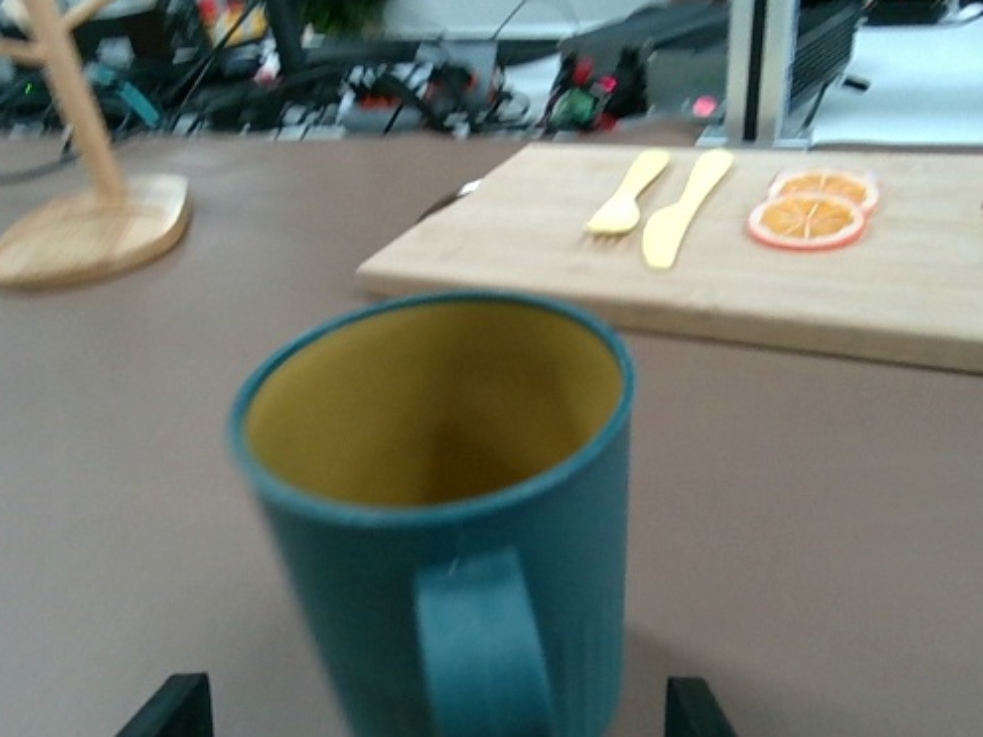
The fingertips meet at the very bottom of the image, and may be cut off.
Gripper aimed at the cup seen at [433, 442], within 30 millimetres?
No.
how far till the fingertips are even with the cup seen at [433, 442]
0.043 metres.
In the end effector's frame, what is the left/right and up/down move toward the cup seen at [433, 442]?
0.004 metres left; 0.055 metres up.
